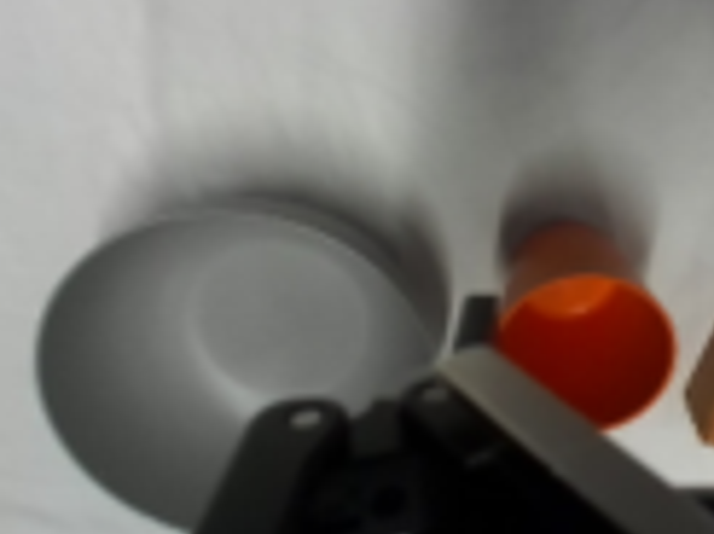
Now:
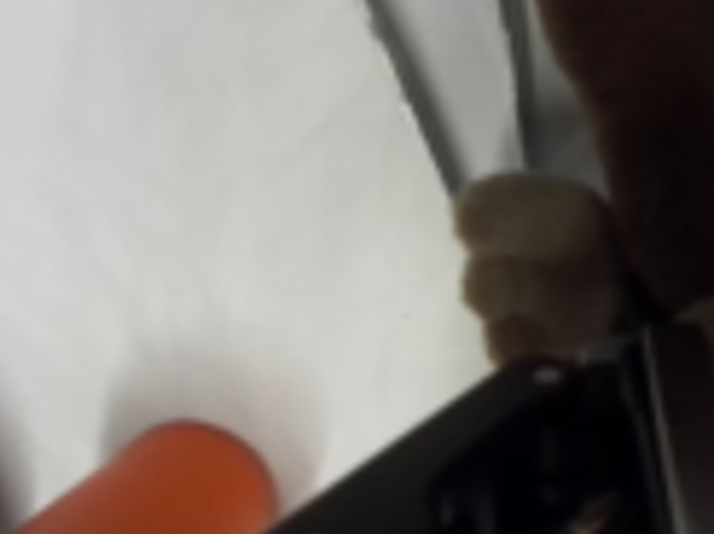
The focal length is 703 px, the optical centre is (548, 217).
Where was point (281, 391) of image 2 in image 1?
[624, 188]
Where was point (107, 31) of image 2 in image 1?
out of view
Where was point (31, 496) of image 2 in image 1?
[449, 293]
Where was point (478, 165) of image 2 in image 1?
out of view
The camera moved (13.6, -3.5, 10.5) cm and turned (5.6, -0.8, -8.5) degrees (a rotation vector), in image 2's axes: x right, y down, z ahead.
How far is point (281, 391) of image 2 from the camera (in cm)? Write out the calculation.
In image 1: (624, 188)
Lens distortion: small
Corrected for the turn = (624, 188) rotated by (-5.6, 0.8, 8.5) degrees = (632, 269)
Shift in x = 632 - 281 = 351 px
Pixels from centre = 632 - 548 = 84 px
Depth = (focal length · move right - pixels from centre · move ahead) / shift = (703 · 13.6 - 84 · 10.5) / 351 = (9560.8 - 882) / 351 = 8678.8 / 351 = 24.7 cm
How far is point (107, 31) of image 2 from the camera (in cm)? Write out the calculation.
In image 1: out of view, so can't triangulate
Depth ≈ 21.0 cm
